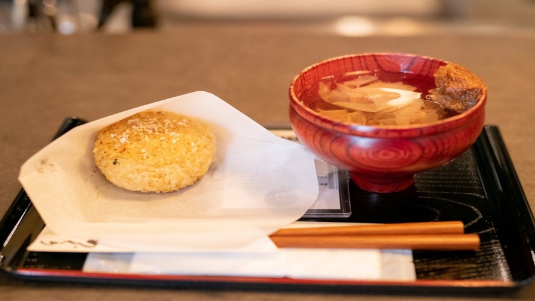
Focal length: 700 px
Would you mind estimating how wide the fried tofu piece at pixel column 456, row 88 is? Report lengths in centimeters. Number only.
3.0
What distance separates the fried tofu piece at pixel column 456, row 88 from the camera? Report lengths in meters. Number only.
0.415
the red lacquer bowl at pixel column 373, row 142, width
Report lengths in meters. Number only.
0.103
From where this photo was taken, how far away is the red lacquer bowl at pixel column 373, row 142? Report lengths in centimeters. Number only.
38.5
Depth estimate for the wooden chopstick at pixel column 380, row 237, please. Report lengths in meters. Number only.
0.387
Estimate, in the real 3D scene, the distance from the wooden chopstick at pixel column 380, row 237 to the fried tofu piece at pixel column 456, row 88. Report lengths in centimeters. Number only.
10.1
